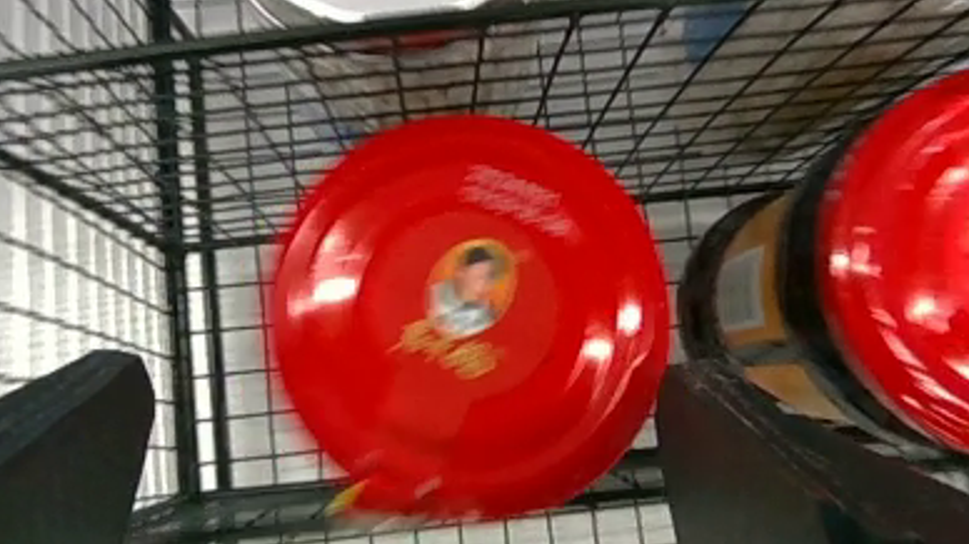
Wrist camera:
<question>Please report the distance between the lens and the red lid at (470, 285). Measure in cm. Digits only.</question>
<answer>15.3</answer>
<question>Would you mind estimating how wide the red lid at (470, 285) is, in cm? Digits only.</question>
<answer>6.3</answer>
